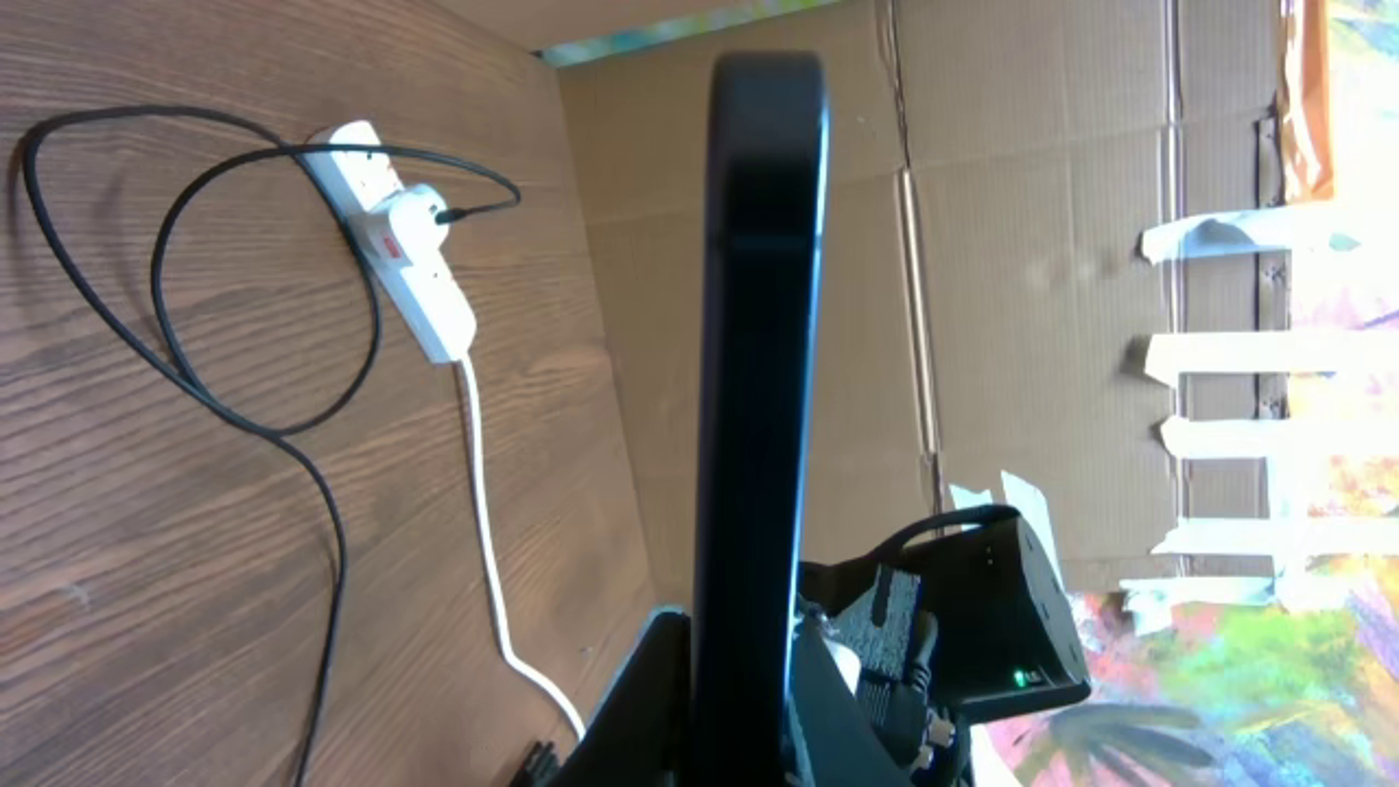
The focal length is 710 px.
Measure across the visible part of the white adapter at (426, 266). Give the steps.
Real size ~ 18.2 cm
Endpoints: (357, 153), (471, 339)
Size in the image = sqrt((471 - 357)**2 + (339 - 153)**2) = 218 px
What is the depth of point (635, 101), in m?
0.966
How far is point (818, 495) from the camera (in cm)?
103.3
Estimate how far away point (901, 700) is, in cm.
24.2
